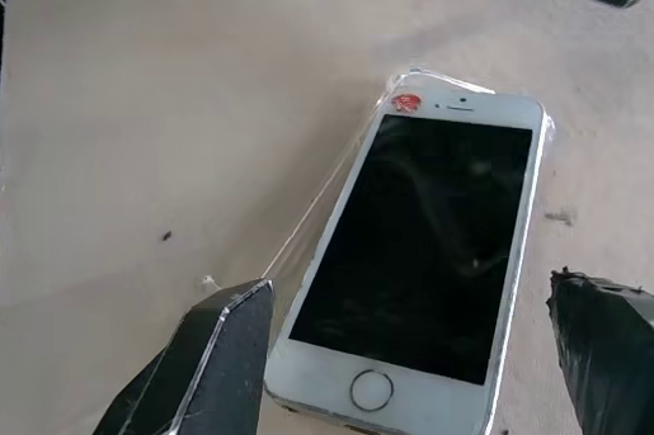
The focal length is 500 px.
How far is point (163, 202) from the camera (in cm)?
17.2
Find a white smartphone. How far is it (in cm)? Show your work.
Pixel: (417, 270)
Endpoints: (322, 233), (518, 284)
Size in the image = √((518 - 322)² + (284 - 233)²) = 203 px
Physical size ≈ 5.7 cm
Depth = focal length · physical size / size in the image = 500 · 5.7 / 203 = 14.0 cm
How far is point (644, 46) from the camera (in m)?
0.204
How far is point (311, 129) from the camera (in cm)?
18.6
